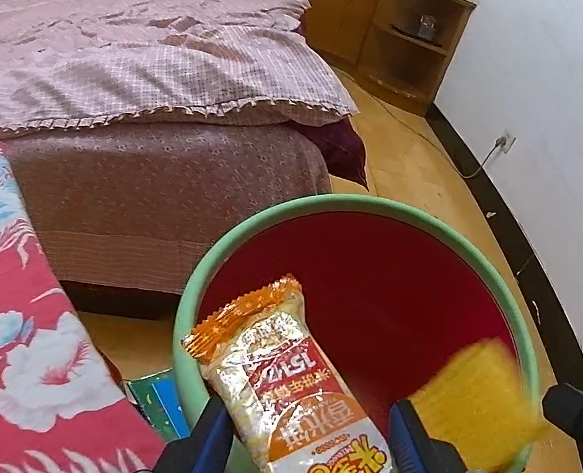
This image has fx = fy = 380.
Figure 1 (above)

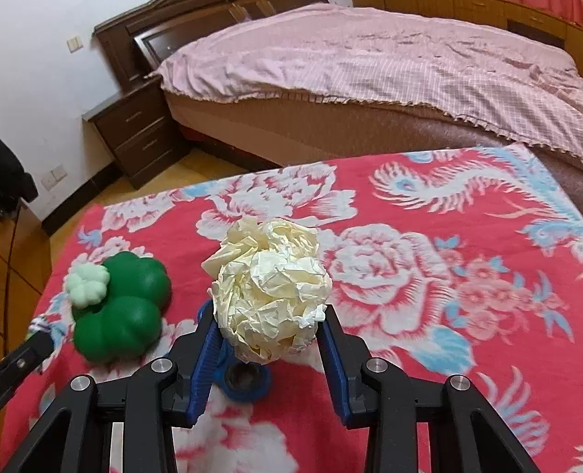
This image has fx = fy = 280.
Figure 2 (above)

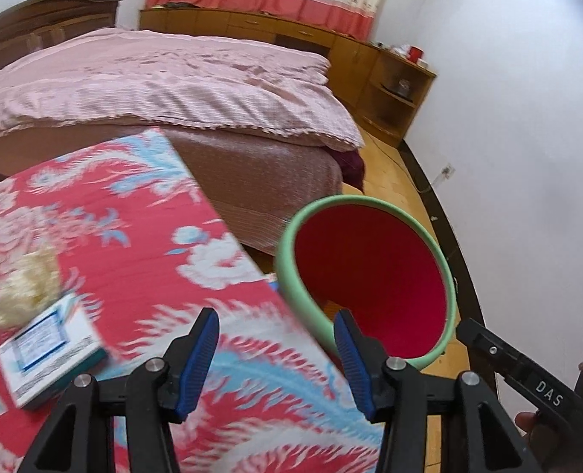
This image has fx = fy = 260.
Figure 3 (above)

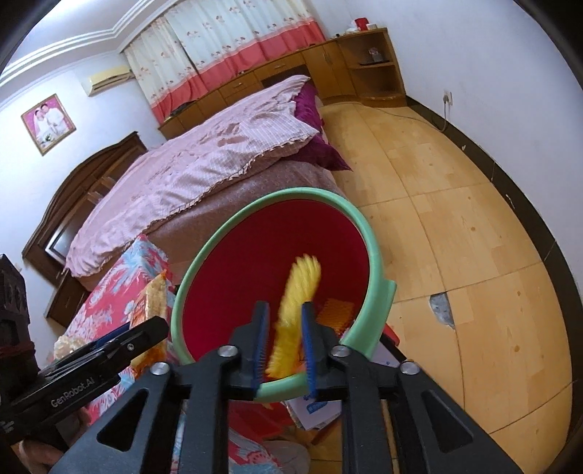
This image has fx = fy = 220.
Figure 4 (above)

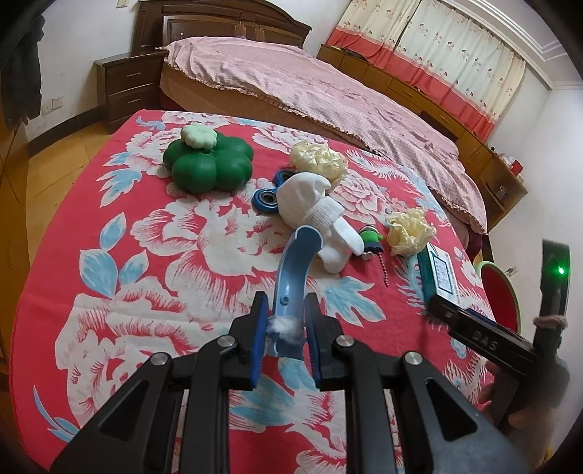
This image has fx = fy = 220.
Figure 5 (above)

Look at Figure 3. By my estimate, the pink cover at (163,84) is 22.7 inches from the camera.
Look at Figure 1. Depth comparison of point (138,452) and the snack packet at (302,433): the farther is point (138,452).
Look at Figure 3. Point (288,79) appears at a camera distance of 28.0 inches.
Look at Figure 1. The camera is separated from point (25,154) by 19.3 inches.
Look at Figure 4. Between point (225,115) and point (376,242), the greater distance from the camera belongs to point (225,115).
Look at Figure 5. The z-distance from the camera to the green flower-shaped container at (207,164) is 7.2 inches.
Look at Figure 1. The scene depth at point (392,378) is 14.7 inches.
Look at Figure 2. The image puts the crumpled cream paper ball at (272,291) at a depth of 4.1 inches.
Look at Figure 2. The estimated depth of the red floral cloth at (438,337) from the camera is 5.4 inches.
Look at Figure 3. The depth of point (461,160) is 50.4 inches.
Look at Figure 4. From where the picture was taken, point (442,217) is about 30.0 inches away.
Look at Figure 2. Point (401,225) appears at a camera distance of 7.7 inches.
